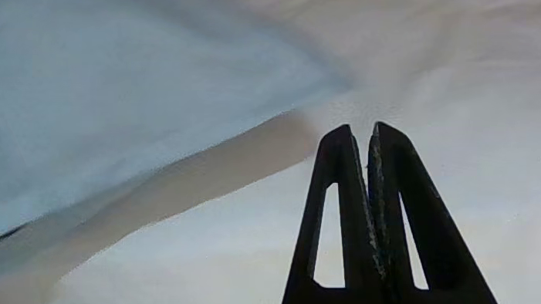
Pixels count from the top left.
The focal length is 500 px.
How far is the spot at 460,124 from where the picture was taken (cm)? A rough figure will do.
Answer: Around 40cm
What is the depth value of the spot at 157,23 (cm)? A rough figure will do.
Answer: Around 29cm
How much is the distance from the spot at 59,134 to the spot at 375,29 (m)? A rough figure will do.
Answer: Around 0.35m
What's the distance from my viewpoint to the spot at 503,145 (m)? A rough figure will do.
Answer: Around 0.39m
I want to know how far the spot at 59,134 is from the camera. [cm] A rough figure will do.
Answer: Around 28cm
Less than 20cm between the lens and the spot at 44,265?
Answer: No
